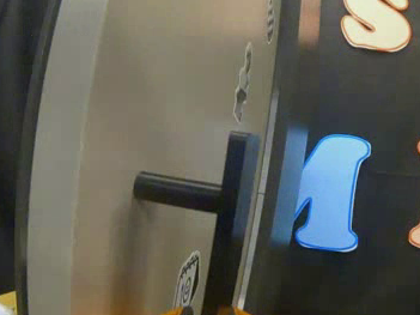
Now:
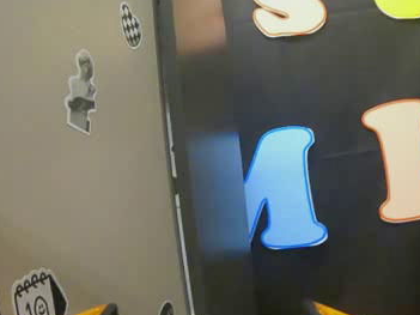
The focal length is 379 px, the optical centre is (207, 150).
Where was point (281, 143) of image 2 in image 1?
[339, 149]
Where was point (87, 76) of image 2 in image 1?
[248, 68]
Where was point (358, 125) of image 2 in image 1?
[413, 149]
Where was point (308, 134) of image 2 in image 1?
[365, 147]
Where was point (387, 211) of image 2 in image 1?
[415, 235]
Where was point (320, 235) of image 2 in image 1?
[350, 243]
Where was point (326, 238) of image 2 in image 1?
[354, 248]
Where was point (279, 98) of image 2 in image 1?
[347, 106]
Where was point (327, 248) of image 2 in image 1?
[352, 257]
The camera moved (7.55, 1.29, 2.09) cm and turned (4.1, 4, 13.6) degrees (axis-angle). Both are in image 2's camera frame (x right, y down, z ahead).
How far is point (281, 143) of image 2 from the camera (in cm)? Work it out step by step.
In image 1: (339, 149)
Lens distortion: too large to triangulate
Depth ≈ 82.3 cm
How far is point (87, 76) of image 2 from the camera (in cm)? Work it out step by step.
In image 1: (248, 68)
Lens distortion: too large to triangulate
Depth ≈ 25.0 cm
